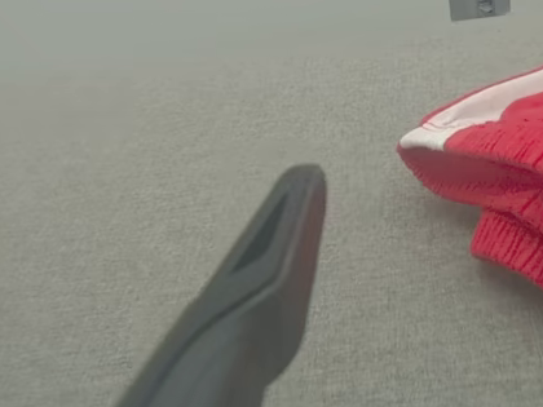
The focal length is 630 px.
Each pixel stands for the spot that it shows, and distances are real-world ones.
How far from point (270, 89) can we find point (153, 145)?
7.0 centimetres

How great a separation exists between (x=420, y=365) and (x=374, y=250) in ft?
0.175

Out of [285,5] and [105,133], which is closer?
[105,133]

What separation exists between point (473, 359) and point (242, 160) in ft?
0.510

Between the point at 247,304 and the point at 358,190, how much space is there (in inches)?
7.54

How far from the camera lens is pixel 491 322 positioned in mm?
199

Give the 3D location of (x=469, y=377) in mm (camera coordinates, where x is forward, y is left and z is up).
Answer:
(187, -58, -53)

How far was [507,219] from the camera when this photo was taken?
0.612ft

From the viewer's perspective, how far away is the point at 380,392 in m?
0.193

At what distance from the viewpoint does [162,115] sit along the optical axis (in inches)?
14.61

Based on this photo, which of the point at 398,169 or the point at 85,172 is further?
the point at 85,172

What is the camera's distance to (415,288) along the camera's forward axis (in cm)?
21.8

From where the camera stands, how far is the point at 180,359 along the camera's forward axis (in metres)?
0.075

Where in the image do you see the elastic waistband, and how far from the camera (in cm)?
(530, 246), 17.8 cm

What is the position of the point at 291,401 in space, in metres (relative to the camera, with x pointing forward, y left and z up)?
(0.201, -0.007, -0.059)

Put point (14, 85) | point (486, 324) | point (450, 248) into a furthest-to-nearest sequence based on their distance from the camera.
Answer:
point (14, 85) → point (450, 248) → point (486, 324)

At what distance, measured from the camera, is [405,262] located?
9.01 inches

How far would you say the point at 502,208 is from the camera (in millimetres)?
187
